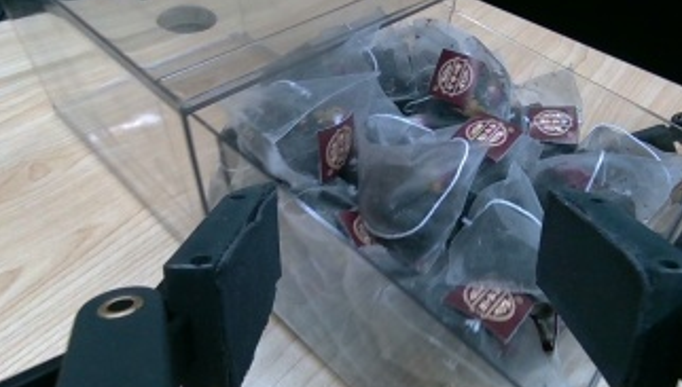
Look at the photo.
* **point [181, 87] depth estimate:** 0.330 meters.
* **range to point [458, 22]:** 0.219 meters.
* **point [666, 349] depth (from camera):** 0.067 meters.
